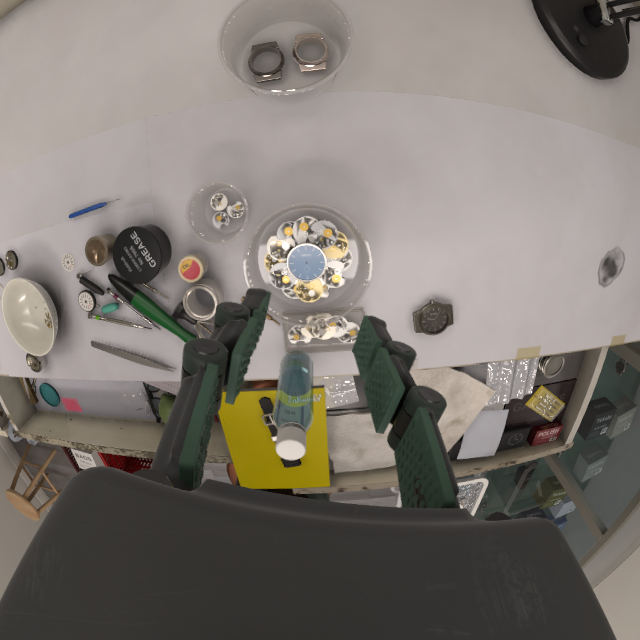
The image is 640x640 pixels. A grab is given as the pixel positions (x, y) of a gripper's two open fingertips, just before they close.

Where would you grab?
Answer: [[133, 215], [160, 285]]

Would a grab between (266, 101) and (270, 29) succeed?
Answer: Yes

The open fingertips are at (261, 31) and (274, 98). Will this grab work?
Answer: Yes

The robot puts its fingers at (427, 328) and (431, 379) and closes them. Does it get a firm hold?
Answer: No

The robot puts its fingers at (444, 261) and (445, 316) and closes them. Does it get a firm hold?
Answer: No

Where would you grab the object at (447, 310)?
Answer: [[408, 292], [452, 341]]

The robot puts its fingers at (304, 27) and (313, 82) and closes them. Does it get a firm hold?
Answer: Yes

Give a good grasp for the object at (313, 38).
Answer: [[309, 18], [314, 92]]

